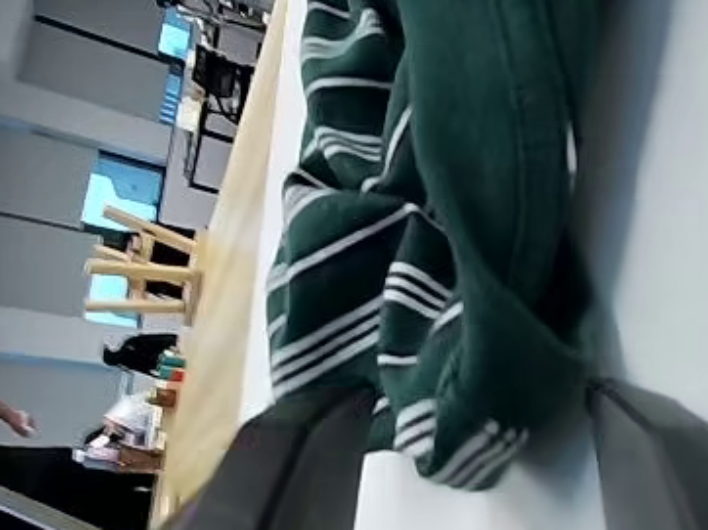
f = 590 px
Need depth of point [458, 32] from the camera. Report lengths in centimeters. 10.3 centimeters
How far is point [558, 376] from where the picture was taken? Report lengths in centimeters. 8.7 centimeters
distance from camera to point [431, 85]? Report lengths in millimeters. 104 millimeters
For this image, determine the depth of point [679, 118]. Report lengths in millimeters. 93 millimeters
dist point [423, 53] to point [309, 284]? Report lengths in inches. 2.2 inches
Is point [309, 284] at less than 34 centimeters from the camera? yes
